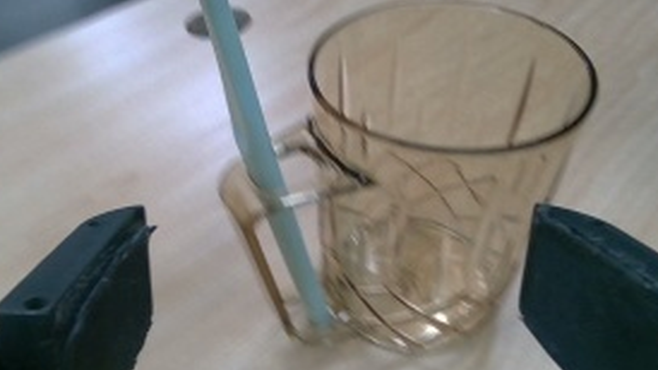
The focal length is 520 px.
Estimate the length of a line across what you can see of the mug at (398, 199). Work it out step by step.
Actual size ~ 11.9 cm
Endpoints: (345, 321), (485, 4)
Apparent size = sqrt((485 - 345)**2 + (321 - 4)**2) = 347 px
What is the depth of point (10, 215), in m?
0.26
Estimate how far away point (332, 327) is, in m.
0.20
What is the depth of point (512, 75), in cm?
16.8
